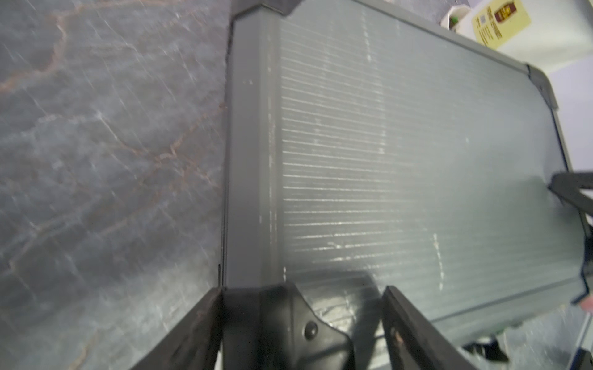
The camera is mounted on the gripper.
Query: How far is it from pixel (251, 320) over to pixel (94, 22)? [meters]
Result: 0.235 m.
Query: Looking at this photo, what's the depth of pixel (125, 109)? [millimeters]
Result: 158 mm.
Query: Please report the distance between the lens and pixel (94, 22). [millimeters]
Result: 162 mm.
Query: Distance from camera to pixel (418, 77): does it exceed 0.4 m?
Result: No.
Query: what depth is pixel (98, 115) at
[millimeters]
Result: 152 mm.
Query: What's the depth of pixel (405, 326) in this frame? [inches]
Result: 3.1 in.
